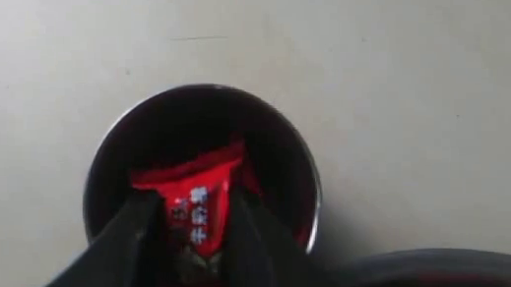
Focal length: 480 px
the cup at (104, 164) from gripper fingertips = 4 centimeters
